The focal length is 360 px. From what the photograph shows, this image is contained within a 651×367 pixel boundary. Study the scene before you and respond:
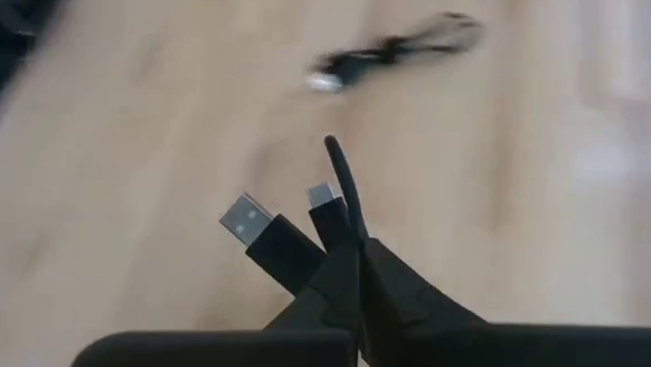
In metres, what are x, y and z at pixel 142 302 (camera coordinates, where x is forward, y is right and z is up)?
(0.190, -0.097, -0.063)

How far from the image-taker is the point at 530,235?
0.250 m

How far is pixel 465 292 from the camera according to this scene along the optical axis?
22.8 cm

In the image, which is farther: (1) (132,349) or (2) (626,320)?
(2) (626,320)

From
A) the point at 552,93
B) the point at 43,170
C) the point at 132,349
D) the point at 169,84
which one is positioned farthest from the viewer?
the point at 552,93

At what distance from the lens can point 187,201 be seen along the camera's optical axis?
0.210 meters

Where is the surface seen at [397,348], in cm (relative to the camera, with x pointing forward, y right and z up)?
(6.7, 1.3, -3.1)

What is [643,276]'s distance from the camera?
0.850 feet

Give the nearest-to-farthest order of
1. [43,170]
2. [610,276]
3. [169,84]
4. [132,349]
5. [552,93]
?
[132,349] < [43,170] < [169,84] < [610,276] < [552,93]

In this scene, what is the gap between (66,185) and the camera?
199 millimetres

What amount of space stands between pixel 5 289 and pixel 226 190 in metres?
0.120

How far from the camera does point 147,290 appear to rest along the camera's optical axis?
7.55 inches

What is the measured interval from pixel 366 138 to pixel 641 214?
8.75 inches

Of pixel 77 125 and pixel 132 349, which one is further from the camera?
pixel 77 125

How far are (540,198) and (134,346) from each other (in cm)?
28.6

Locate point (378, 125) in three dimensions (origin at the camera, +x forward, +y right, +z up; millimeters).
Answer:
(251, 37, 39)

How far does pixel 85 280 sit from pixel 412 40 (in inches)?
10.47

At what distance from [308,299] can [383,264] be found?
0.082ft

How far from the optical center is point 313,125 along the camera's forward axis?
24.1cm

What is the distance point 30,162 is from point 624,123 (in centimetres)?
42.5

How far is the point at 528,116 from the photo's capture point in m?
0.281

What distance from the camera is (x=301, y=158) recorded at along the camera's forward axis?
23.2 cm

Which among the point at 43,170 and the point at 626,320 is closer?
the point at 43,170
